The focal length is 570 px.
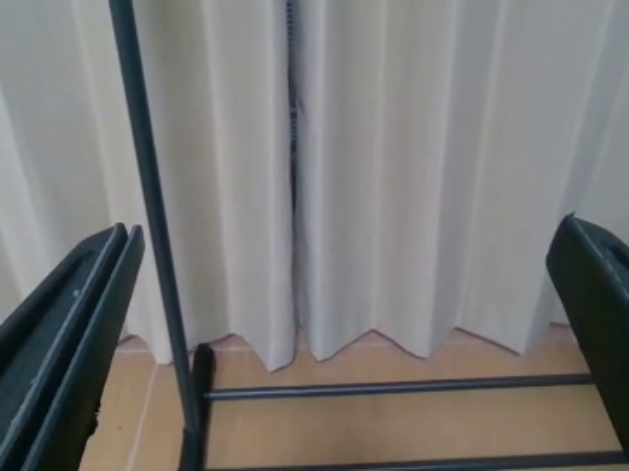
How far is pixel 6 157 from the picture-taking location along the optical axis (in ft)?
2.724

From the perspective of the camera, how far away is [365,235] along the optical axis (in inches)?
38.23

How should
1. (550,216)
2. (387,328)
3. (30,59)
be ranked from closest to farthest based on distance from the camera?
(30,59)
(550,216)
(387,328)

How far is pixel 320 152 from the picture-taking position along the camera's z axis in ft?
2.731

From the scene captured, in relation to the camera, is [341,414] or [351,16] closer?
[351,16]

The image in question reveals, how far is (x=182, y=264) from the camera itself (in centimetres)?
96.6

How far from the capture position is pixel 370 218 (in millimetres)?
958

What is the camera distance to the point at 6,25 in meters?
0.726

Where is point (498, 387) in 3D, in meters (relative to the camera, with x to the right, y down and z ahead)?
(0.340, 0.280, 1.029)

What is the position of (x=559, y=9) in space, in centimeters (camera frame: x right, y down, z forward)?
(32.8, -30.3, 77.1)

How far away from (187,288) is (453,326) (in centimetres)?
50.7

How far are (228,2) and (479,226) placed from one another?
542mm

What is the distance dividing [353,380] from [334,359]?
0.191ft

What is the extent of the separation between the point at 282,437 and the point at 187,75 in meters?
0.607

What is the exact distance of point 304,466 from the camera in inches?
35.46

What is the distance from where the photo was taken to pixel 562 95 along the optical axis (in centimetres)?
82.0

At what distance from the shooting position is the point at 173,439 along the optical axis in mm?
950

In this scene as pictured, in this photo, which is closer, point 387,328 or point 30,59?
point 30,59

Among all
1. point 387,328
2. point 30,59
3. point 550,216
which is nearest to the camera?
point 30,59

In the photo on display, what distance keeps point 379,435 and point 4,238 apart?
2.386ft

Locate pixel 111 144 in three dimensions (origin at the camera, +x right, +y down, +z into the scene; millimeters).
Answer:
(-304, -138, 847)

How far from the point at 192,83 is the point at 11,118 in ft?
0.841

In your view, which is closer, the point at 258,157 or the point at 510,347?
the point at 258,157
